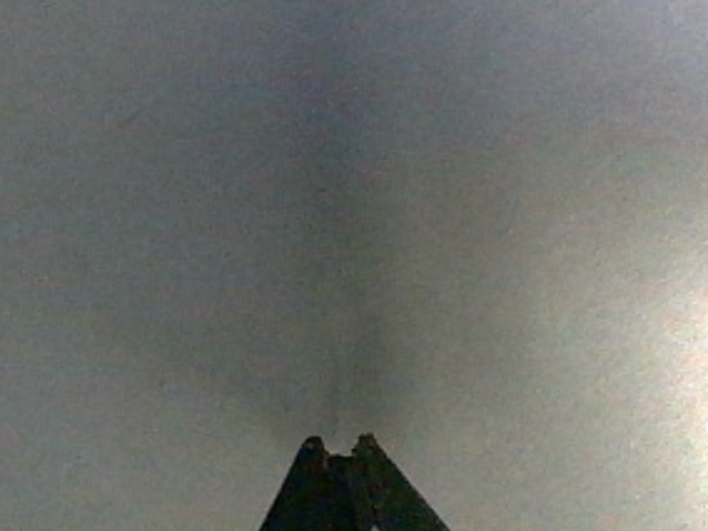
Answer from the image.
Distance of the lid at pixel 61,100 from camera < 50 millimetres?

nope

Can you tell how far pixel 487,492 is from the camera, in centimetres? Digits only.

11.6

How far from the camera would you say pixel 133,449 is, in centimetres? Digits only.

12.2

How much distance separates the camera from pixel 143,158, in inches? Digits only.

4.2

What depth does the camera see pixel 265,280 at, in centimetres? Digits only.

10.9

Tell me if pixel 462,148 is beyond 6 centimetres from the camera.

yep

